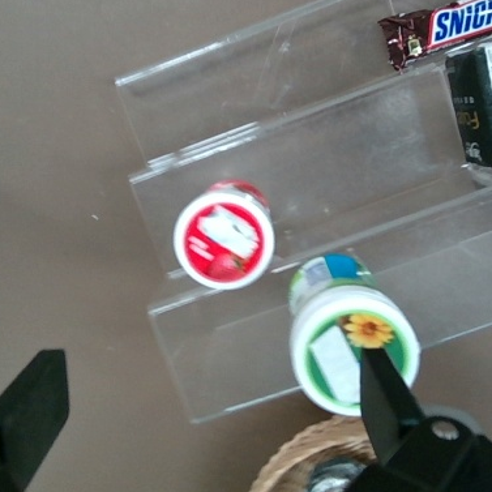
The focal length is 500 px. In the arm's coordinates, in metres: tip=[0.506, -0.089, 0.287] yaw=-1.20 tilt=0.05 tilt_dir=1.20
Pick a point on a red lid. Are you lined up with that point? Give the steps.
Red lid: pixel (223, 235)
Spot straight below the gripper: (240, 256)
Gap right in the picture ≈ -0.008 m
Gap up in the picture ≈ 0.012 m
Picture right, in the arm's axes = (cos(yaw), sin(yaw)) = (cos(-1.20), sin(-1.20)) = (0.362, -0.932)
Picture up, in the arm's axes = (-sin(yaw), cos(yaw)) = (0.932, 0.362)
Move = gap right * picture right + gap up * picture up = -0.008 * (0.362, -0.932) + 0.012 * (0.932, 0.362) = (0.008, 0.012) m
New position = tip + move = (0.506, -0.089) + (0.008, 0.012) = (0.514, -0.077) m
Distance to move = sqrt(0.008^2 + 0.012^2) = 0.014 m
Lined up (within 0.02 m)? 0.014 < 0.02, so yes
